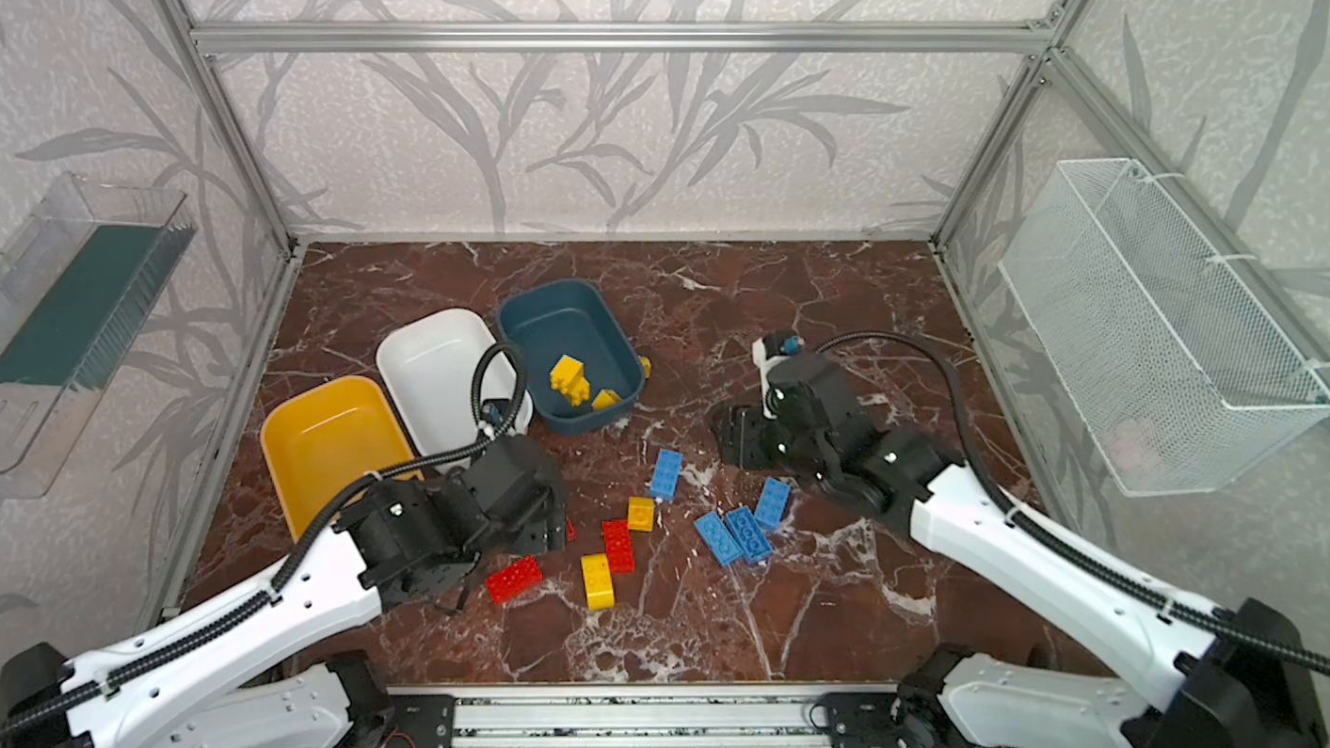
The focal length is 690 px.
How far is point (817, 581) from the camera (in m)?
0.857
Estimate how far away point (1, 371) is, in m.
0.660
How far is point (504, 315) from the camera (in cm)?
105.1
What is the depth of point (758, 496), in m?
0.915
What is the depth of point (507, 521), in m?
0.566
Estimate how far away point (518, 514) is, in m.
0.567
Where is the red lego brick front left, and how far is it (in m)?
(522, 575), 0.843 m
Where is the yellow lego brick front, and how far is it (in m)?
(597, 573), 0.843 m
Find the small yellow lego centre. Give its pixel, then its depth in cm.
(640, 517), 89.4 cm
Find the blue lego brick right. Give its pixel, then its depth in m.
(771, 507), 0.903 m
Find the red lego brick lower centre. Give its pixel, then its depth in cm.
(620, 545), 86.3 cm
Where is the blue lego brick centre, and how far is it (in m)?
(667, 474), 0.935 m
